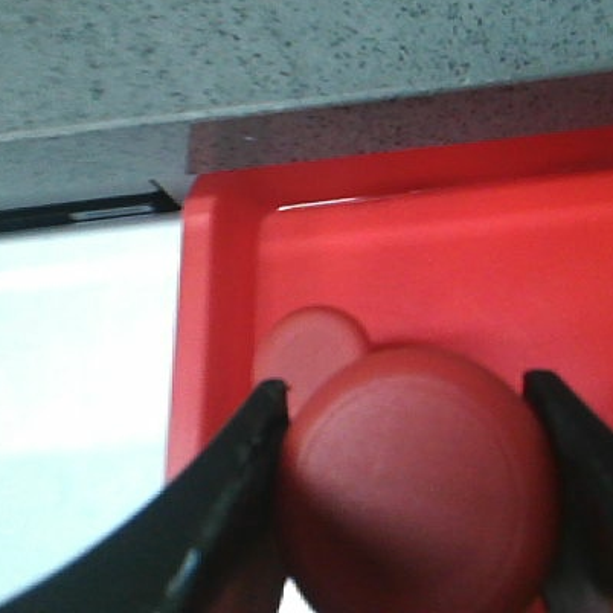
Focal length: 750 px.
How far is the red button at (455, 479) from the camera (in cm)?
9.0
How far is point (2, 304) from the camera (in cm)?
34.1
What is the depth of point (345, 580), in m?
0.084
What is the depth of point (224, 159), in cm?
28.6
